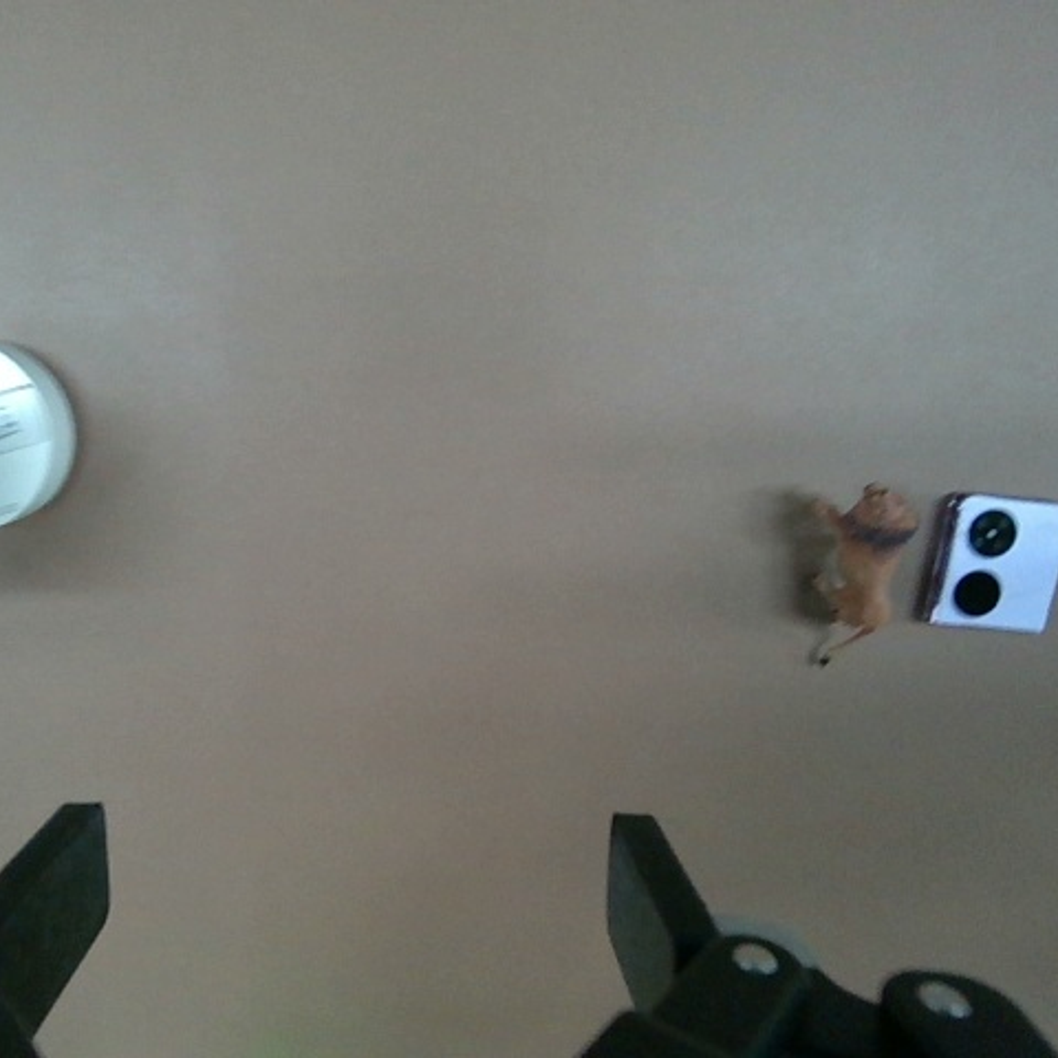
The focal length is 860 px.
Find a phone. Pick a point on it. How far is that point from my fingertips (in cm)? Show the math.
Where the fingertips would meet: at (358, 861), depth ~ 16.4 cm
Phone: at (1001, 545), depth ~ 54.1 cm
Forward = object depth - fingertip depth = 54.1 - 16.4 = 37.7 cm
Right of the fingertips ~ 38.7 cm
Down from the fingertips ~ -5.8 cm
Total distance = sqrt(forward**2 + right**2 + down**2) = sqrt(37.7**2 + 38.7**2 + (-5.8)**2) = 54.3 cm
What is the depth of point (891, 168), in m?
0.51
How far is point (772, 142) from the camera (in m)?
0.50
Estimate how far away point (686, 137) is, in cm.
50.2
